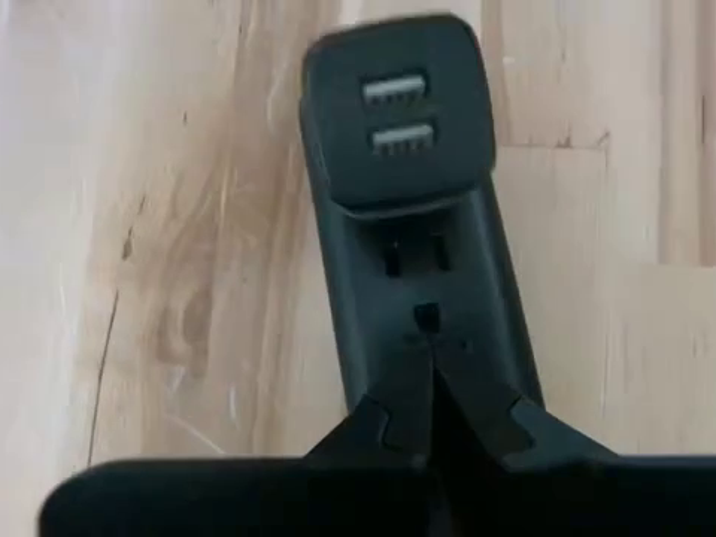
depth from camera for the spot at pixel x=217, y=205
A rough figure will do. about 17 cm
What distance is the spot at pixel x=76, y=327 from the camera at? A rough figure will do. about 16 cm
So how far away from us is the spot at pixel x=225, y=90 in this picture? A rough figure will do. about 17 cm
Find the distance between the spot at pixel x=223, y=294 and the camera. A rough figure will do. about 16 cm
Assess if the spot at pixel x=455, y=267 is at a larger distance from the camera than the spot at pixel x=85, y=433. nope
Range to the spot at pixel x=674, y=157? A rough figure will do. about 16 cm
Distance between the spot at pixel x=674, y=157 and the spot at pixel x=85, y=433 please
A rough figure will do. about 21 cm
